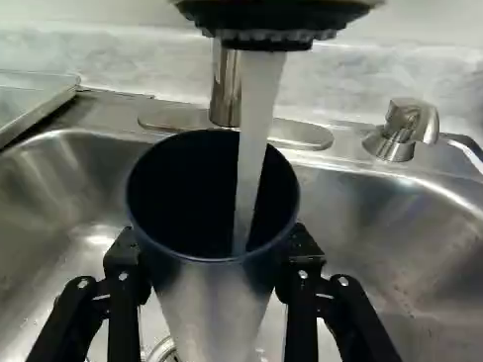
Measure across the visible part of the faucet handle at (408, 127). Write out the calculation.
Actual size ~ 7.2 cm
Edges: (385, 161), (426, 103)
Apparent size = sqrt((426 - 385)**2 + (161 - 103)**2) = 71 px
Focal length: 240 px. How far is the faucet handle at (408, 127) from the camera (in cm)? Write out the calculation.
Depth = focal length * actual size / apparent size = 240 * 7.2 / 71 = 24.3 cm
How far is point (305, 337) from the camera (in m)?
0.094
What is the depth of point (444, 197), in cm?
24.4
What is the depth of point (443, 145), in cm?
29.6
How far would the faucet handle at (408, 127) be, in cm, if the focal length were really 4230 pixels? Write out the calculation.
Depth = focal length * actual size / apparent size = 4230 * 7.2 / 71 = 429.0 cm
